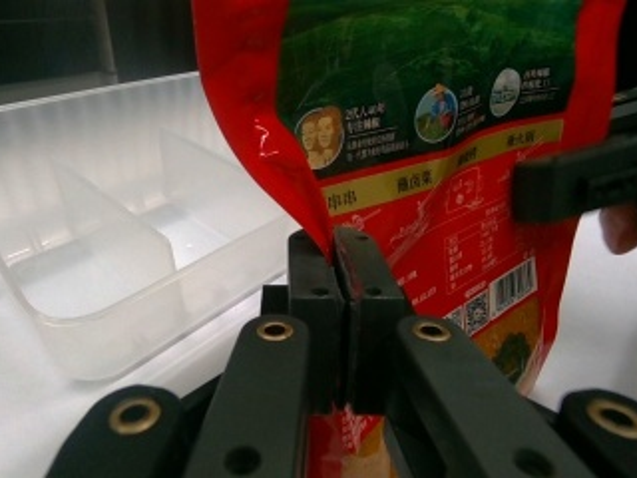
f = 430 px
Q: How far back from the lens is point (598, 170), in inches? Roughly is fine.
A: 6 in
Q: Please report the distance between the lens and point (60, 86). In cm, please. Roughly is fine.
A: 154 cm
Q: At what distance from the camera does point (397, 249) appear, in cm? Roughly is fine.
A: 12 cm
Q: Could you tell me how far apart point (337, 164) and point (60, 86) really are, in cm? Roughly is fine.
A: 182 cm
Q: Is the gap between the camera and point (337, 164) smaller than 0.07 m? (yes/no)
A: No
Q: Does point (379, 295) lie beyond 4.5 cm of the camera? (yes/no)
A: Yes
